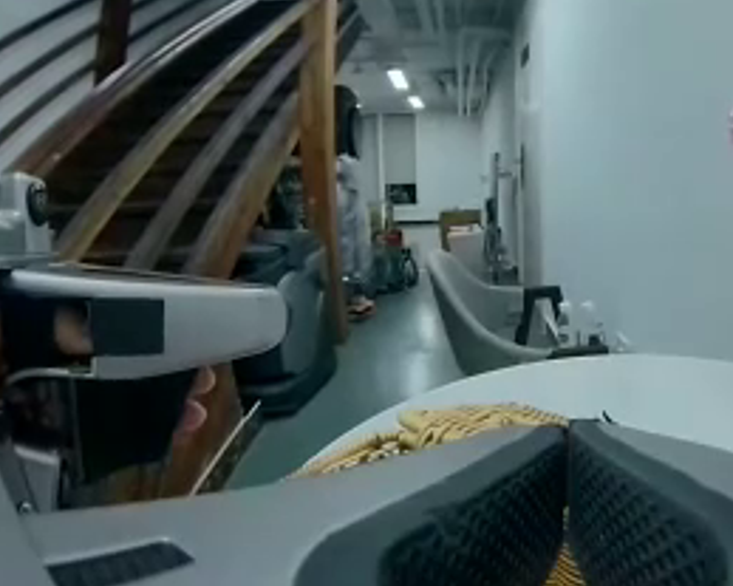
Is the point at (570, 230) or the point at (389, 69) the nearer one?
The point at (570, 230)
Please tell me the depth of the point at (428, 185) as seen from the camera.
442 cm
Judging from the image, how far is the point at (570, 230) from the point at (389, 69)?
317 cm
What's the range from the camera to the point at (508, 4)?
316 cm
